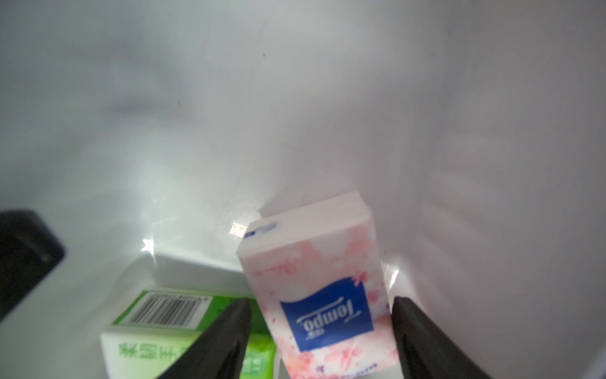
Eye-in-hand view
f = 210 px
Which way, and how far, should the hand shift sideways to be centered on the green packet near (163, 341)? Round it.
3 inches left.
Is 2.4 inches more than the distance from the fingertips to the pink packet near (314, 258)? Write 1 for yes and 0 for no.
1
